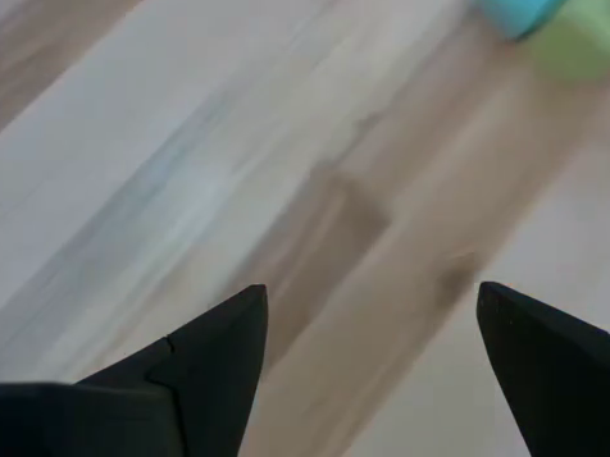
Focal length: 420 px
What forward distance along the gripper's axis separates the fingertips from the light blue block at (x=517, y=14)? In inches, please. 3.9
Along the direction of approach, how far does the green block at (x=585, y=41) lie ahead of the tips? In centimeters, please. 8.2
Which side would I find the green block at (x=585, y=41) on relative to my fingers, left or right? right
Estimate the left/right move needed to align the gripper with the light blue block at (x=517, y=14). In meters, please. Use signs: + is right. 0.066
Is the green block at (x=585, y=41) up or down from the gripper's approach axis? up
